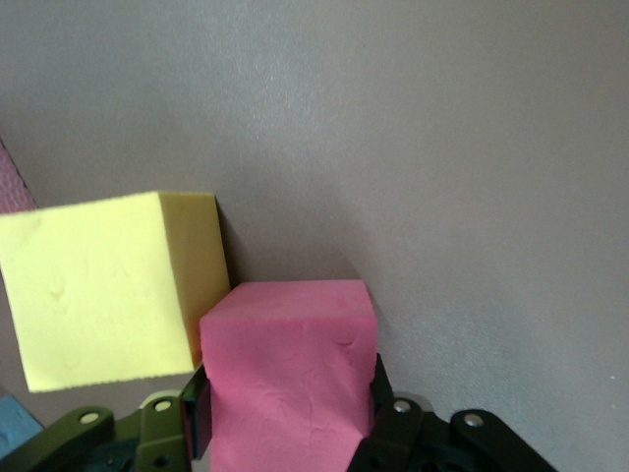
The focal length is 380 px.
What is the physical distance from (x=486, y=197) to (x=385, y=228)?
0.161ft

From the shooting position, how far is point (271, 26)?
0.567ft

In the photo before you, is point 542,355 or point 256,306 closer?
point 256,306

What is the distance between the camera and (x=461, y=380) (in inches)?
7.34

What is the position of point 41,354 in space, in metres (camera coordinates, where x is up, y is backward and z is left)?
(-0.039, -0.130, 0.095)

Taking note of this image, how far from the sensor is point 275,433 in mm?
128

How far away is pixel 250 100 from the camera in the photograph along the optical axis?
177mm

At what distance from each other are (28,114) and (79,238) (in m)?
0.10

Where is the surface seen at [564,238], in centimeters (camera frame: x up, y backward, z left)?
(0.1, -17.7, -11.6)

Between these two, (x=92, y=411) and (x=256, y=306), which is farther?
(x=256, y=306)

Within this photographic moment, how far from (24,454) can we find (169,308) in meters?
0.05

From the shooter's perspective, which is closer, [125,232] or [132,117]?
[125,232]

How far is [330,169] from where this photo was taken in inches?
7.03

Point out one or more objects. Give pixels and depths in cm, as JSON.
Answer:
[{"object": "yellow block", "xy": [114, 285], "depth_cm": 12.7}, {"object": "pink block", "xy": [291, 380], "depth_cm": 12.6}]

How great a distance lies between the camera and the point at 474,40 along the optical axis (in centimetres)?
16.9

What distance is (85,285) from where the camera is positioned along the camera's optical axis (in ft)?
0.42

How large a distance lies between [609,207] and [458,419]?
134mm

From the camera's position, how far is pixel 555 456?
0.19 metres
